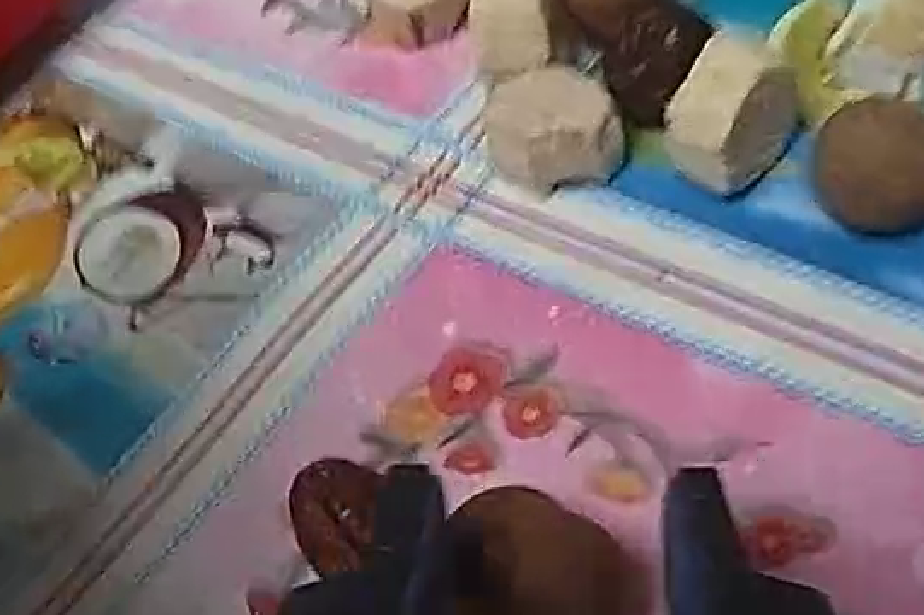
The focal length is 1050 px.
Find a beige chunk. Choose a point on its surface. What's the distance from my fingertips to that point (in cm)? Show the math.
Where the fingertips would meet: pixel (562, 512), depth ≈ 12.9 cm
Beige chunk: pixel (550, 120), depth ≈ 18.4 cm
Ahead = object depth − fingertip depth = 18.4 − 12.9 = 5.5 cm
Right of the fingertips ≈ -0.2 cm
Down from the fingertips ≈ -5.4 cm
Total distance = √(ahead² + right² + down²) = √(5.5² + (-0.2)² + (-5.4)²) = 7.7 cm
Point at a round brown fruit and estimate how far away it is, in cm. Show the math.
Position in the image: (883, 151)
Opposite edges: (878, 98), (878, 234)
Span in pixels = 234 − 98 = 136 px
Real span ≈ 2.2 cm
Depth = focal length × real span / span in pixels = 1050 × 2.2 / 136 = 17.0 cm
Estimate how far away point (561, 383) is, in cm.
16.4
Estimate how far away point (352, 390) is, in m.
0.17
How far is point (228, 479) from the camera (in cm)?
16.3
